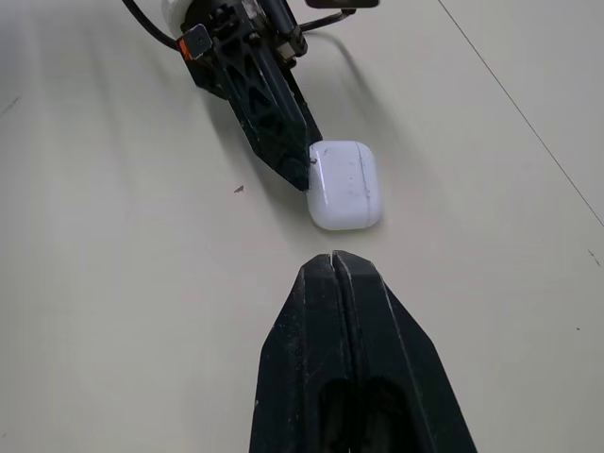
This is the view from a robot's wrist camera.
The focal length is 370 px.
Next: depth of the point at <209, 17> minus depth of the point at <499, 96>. approximately -8.7 centimetres
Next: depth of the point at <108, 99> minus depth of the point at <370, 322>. approximately 15.7 centimetres
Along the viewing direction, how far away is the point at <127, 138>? approximately 21.4 centimetres
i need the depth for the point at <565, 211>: approximately 22.8 centimetres
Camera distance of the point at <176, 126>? approximately 22.0 centimetres
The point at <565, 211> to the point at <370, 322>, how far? approximately 22.4 centimetres
